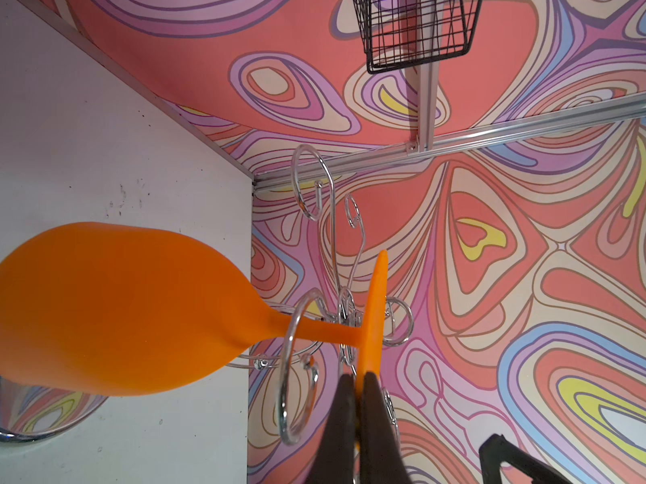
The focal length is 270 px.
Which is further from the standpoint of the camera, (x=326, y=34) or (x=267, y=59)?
(x=267, y=59)

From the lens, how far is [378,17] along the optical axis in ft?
1.26

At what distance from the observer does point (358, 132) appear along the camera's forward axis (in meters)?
0.61

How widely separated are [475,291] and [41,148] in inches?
27.18

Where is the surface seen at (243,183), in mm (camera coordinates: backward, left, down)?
(-684, 189, -134)

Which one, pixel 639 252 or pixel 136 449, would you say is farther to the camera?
pixel 639 252

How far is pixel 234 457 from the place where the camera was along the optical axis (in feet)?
1.78

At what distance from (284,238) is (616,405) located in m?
0.74

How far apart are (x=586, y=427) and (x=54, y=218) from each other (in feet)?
2.74

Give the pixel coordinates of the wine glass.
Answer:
(107, 309)

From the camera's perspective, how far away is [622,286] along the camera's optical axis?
0.45 meters

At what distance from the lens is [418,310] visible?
571 mm

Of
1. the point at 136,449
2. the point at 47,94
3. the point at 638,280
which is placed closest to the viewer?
the point at 47,94

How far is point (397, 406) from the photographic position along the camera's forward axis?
0.55m

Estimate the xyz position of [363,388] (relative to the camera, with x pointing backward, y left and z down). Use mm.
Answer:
(-83, -13, 42)

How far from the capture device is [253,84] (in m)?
0.49

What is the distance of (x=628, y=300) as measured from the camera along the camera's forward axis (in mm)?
444

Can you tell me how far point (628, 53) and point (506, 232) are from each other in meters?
0.35
